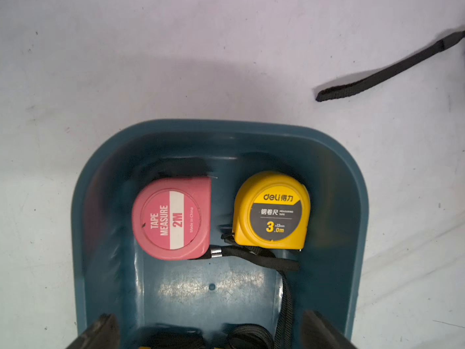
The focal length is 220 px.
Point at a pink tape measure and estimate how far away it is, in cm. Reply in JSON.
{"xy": [171, 205], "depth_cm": 15.3}
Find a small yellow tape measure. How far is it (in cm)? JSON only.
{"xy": [272, 203], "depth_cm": 15.7}
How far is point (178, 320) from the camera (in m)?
0.194
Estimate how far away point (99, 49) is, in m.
0.152
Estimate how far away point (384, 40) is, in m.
0.172
